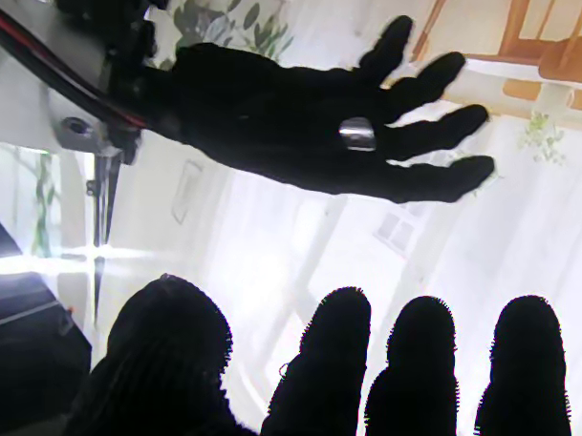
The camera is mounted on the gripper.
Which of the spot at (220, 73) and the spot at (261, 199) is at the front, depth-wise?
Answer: The spot at (220, 73)
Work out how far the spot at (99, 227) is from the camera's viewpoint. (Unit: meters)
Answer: Approximately 1.537 meters
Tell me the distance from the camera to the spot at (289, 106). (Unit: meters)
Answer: Approximately 0.291 meters
